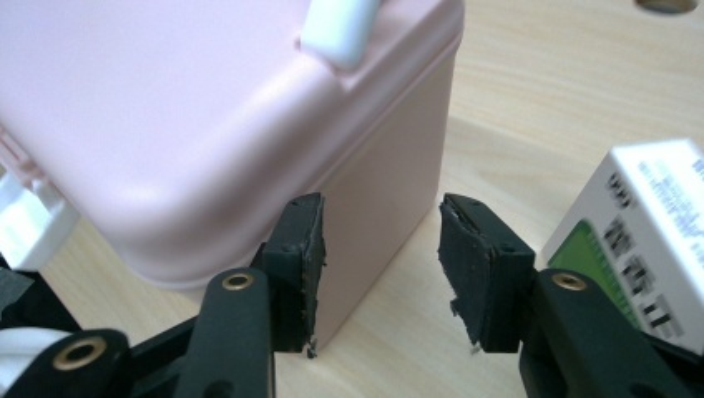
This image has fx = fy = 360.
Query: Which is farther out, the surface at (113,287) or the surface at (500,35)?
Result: The surface at (500,35).
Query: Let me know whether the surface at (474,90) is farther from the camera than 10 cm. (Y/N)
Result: Y.
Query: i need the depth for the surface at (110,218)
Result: 9.0 cm.
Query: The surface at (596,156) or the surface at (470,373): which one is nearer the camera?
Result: The surface at (470,373).
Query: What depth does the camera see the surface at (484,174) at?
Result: 25.7 cm.
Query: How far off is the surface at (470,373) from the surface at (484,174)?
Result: 13.3 cm.
